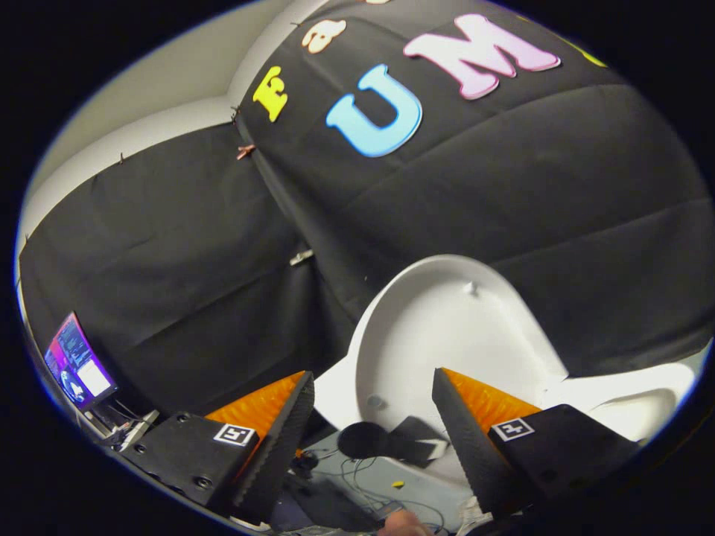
Input: Less than 2000 mm between the lens and the spot at pixel [232, 233]?
Output: yep
Input: Say how much deeper the spot at pixel [209, 130] sits than the black cloth wall at [523, 193]. Use millimetres.
Output: approx. 612 mm
Input: Estimate how far from the lens the spot at pixel [482, 158] is. Use millimetres.
Output: approx. 508 mm
